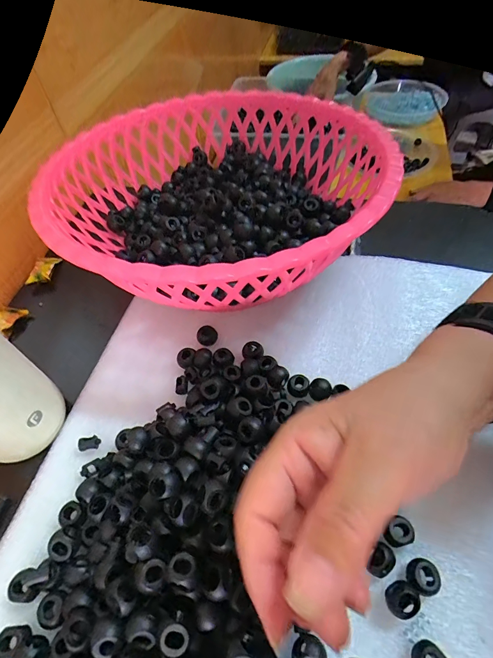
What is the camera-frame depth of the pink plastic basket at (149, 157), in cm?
34.9
